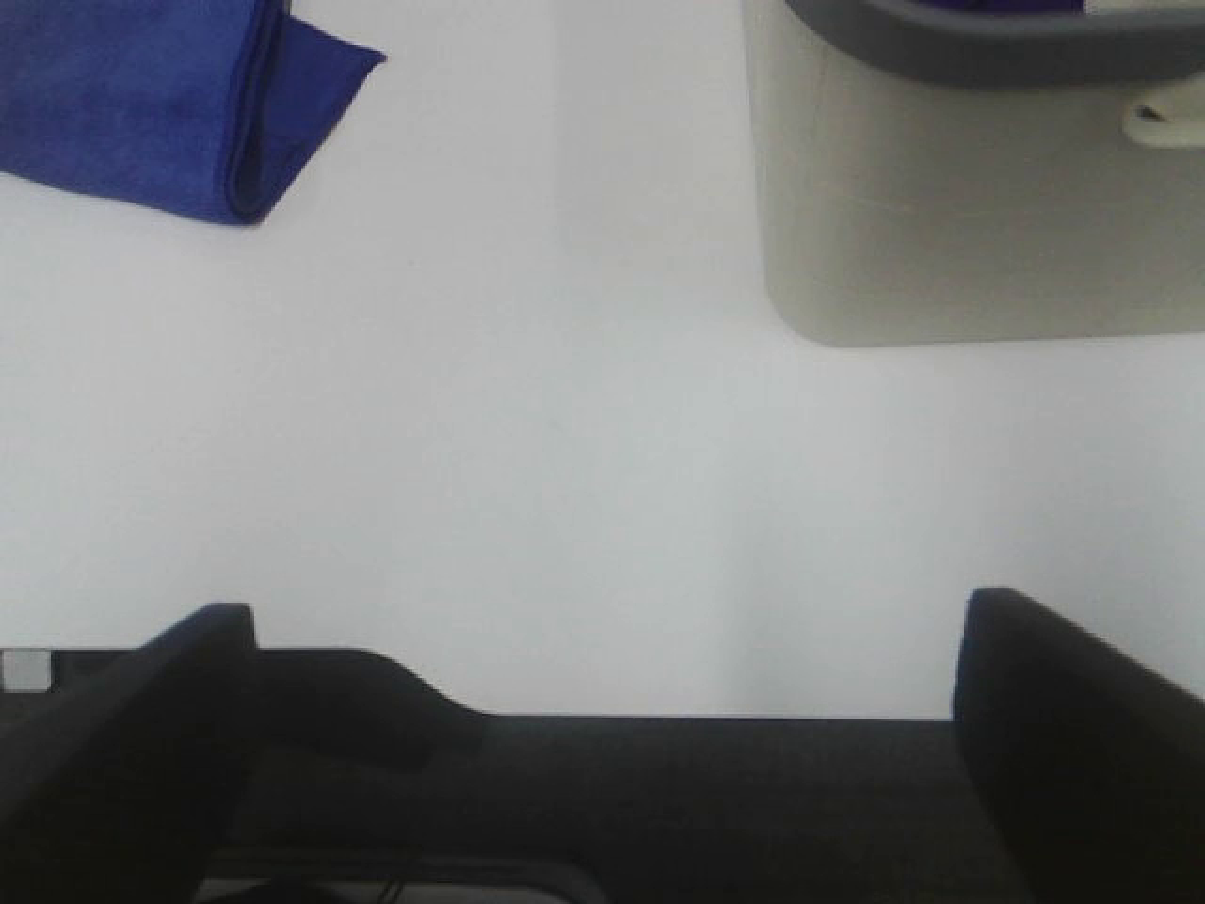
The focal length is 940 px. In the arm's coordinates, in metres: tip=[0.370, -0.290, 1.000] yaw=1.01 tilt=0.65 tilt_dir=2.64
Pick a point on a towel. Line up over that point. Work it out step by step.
Towel: at (191, 108)
Going straight down, the gripper lands at: (612, 684)
Gap right in the picture ≈ -0.187 m
Gap up in the picture ≈ 0.246 m
Picture right, in the arm's axes = (cos(yaw), sin(yaw)) = (cos(1.01), sin(1.01)) = (0.532, 0.847)
Picture up, in the arm's axes = (-sin(yaw), cos(yaw)) = (-0.847, 0.532)
Move = gap right · picture right + gap up · picture up = -0.187 · (0.532, 0.847) + 0.246 · (-0.847, 0.532) = (-0.308, -0.028) m
Goal = tip + move = (0.370, -0.290) + (-0.308, -0.028) = (0.062, -0.318) m
Length of the move = √((-0.308)² + (-0.028)²) = 0.309 m
Lined up already (within 0.02 m)? 0.309 ≥ 0.02, so no
